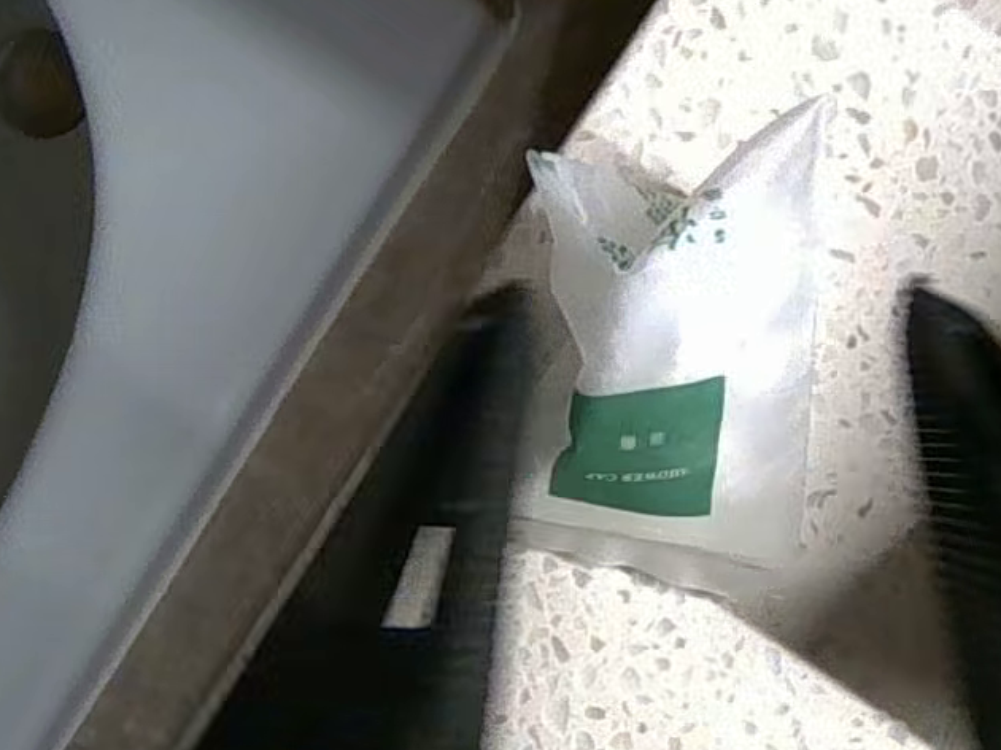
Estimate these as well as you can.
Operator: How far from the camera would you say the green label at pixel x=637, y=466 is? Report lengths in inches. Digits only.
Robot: 6.9
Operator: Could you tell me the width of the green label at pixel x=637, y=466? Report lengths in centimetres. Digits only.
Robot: 2.6
